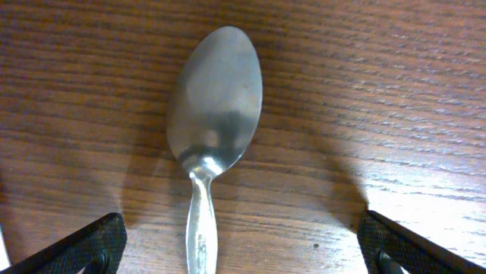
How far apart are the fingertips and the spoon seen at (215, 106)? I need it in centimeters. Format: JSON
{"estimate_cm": 5.0}
